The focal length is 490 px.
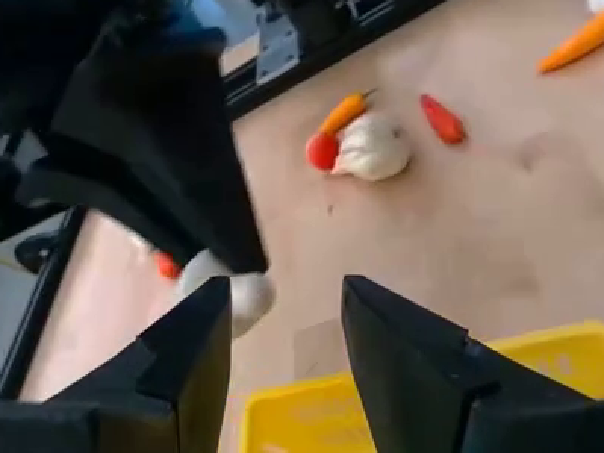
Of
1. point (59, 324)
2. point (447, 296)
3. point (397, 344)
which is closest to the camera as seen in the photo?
point (397, 344)

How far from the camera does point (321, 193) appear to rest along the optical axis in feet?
1.256

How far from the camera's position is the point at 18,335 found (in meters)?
0.471

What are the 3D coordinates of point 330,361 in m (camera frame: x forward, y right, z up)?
(0.290, 0.016, -0.078)

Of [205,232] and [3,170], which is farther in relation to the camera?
[3,170]

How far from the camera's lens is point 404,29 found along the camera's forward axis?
1.500 feet

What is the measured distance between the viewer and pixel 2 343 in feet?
7.853

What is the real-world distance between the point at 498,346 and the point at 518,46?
25.9 centimetres

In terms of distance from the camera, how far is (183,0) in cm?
14.9

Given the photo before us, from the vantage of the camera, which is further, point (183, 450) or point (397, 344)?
point (397, 344)

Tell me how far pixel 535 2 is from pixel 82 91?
0.373 metres

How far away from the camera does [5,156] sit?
16.4 centimetres

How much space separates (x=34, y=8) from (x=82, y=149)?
4.7 cm

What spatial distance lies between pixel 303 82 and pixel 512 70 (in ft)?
0.691

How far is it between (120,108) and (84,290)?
41.4 centimetres

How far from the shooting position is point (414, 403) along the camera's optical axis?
7.8 cm

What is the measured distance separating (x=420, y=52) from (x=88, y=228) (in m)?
0.417

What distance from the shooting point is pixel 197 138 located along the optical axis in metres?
0.151

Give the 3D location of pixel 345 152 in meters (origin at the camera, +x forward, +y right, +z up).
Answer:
(0.340, 0.029, 0.051)

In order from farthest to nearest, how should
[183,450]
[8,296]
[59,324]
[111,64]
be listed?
[8,296] → [59,324] → [111,64] → [183,450]

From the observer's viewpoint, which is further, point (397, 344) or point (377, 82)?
point (377, 82)

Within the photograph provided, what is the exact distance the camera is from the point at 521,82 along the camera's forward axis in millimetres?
342

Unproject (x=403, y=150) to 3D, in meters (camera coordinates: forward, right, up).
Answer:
(0.338, 0.067, 0.051)
